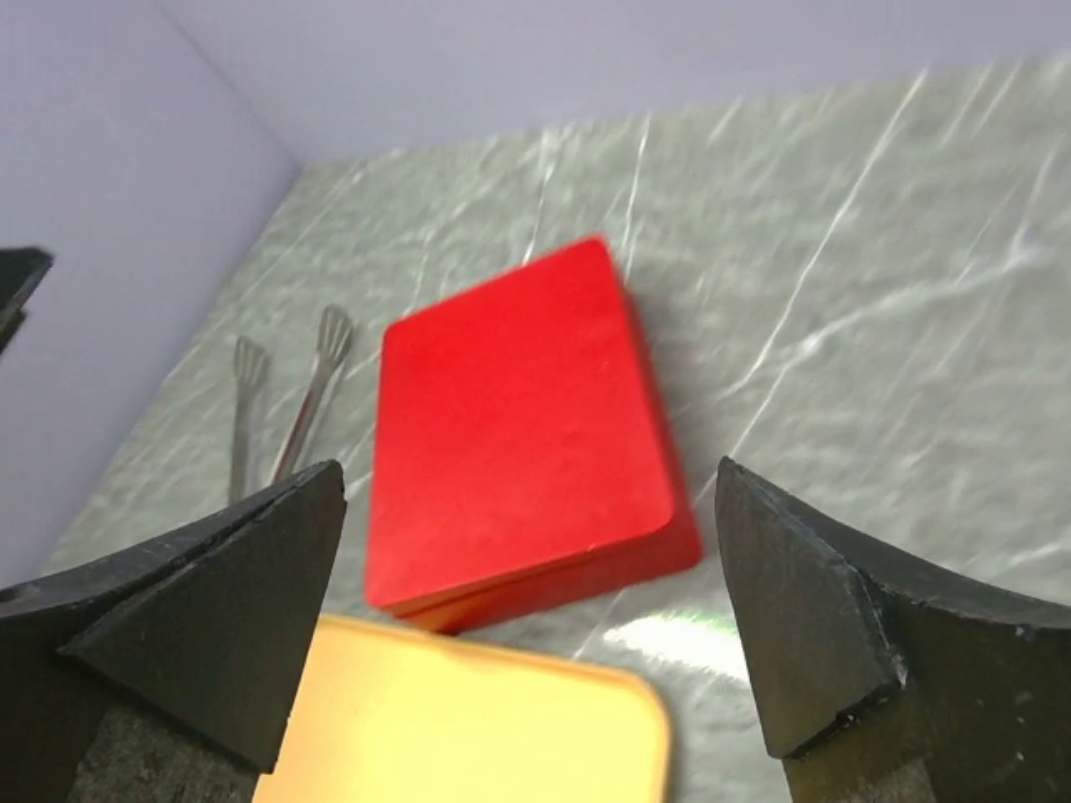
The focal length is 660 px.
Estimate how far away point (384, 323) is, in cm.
66.5
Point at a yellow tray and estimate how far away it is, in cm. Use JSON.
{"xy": [407, 715], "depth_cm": 43.1}
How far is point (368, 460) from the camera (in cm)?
57.4
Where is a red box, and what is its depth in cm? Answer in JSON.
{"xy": [529, 492], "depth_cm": 39.7}
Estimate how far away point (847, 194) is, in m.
0.500
